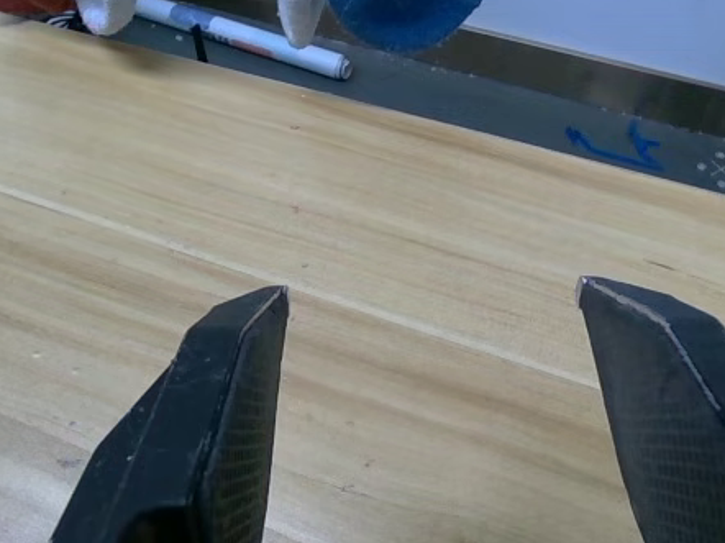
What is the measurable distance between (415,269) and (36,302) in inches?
5.34

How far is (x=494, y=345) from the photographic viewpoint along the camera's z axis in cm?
21.6

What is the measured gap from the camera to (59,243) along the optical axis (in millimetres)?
246

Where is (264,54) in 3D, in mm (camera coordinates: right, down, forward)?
(-181, -404, 1178)

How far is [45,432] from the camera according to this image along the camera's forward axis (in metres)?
0.204

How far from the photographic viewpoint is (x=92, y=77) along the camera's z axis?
299 mm

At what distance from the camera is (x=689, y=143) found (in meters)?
1.024

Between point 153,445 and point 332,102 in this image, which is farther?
point 332,102

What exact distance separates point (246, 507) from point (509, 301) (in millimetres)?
165

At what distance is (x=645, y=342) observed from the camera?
7.9 centimetres

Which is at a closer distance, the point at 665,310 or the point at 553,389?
the point at 665,310

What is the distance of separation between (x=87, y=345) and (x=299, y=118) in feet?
0.414

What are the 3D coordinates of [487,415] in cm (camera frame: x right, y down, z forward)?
(4.0, 4.5, 20.4)

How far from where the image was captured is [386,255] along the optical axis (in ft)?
0.782

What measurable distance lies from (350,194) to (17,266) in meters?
0.127

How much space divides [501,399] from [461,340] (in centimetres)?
2.4

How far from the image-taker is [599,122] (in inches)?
41.50

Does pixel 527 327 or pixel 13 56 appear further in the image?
pixel 13 56

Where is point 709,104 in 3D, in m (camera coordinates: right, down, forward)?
(0.551, -0.265, 0.982)

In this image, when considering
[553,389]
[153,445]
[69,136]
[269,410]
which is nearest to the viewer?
[153,445]

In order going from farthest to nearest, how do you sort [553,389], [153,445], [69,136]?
[69,136] → [553,389] → [153,445]

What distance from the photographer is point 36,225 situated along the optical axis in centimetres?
25.1

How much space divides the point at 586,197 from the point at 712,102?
902 mm
